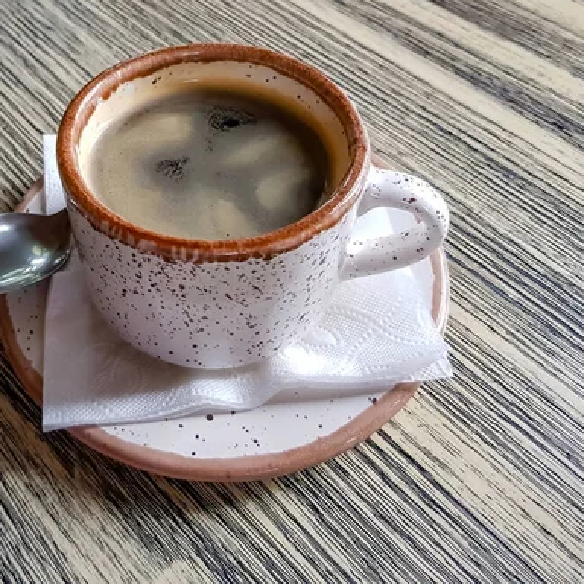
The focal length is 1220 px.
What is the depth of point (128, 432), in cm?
34.7
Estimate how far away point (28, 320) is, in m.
0.376
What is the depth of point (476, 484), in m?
0.346
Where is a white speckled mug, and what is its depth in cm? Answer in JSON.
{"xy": [250, 269], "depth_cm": 32.3}
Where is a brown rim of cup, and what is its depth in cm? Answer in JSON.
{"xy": [209, 247], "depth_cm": 31.8}
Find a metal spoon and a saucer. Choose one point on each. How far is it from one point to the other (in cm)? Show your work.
Metal spoon: pixel (2, 253), depth ~ 38.4 cm
Saucer: pixel (224, 431), depth ~ 34.8 cm
Gap in the image plane ~ 8.5 cm
Depth gap = 38.4 - 34.8 = 3.6 cm
Total distance = sqrt(gap in the image plane**2 + depth gap**2) = sqrt(8.5**2 + 3.6**2) = 9.2 cm
